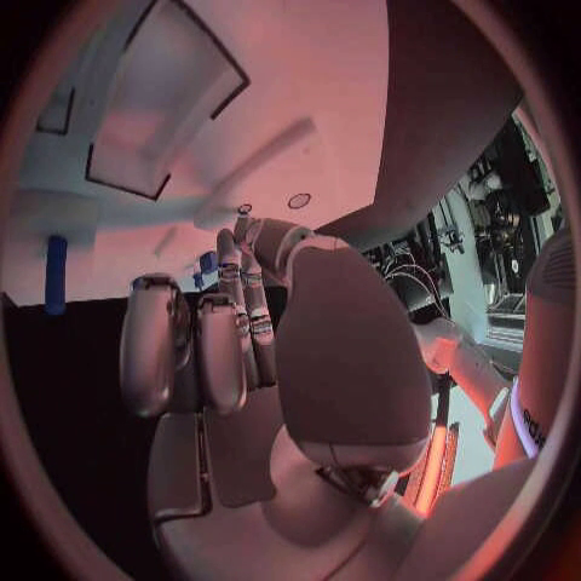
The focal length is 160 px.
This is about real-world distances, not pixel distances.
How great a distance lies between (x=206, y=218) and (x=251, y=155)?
0.061 meters

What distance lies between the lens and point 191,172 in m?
0.079

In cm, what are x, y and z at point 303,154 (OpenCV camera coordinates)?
(1.1, -7.2, 9.5)

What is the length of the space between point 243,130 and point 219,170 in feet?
0.091

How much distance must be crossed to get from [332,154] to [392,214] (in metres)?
0.245

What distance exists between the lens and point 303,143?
0.284ft

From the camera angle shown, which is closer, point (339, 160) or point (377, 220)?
point (339, 160)

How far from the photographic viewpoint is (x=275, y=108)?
6.2 cm

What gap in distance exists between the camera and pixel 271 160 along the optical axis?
0.300 ft

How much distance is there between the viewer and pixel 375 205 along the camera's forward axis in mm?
212

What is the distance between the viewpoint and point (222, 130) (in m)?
0.064

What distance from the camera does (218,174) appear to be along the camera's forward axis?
0.295ft

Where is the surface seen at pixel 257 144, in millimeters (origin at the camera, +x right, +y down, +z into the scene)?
(-17, -67, 80)

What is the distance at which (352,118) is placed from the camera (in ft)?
0.245

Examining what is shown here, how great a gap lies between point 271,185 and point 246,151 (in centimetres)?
3.4

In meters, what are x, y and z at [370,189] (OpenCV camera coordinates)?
(0.100, -0.094, 0.165)

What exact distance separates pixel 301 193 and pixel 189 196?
9.2 centimetres

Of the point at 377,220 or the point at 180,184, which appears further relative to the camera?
the point at 377,220

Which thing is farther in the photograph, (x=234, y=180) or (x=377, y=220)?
(x=377, y=220)

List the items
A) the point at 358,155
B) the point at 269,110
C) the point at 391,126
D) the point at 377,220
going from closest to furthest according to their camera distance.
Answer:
the point at 269,110, the point at 391,126, the point at 358,155, the point at 377,220

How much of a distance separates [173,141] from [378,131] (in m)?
0.129

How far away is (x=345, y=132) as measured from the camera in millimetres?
85

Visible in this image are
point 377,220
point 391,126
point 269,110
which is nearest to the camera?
point 269,110
